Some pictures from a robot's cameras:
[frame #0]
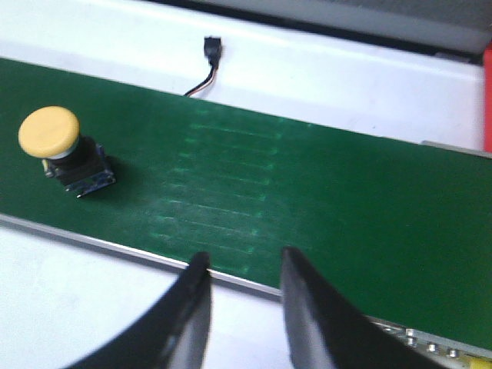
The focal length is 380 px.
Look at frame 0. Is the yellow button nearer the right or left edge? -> Left
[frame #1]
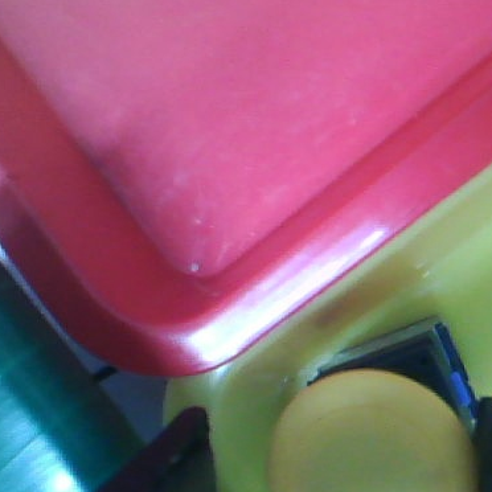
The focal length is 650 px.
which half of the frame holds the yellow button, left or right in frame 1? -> Right
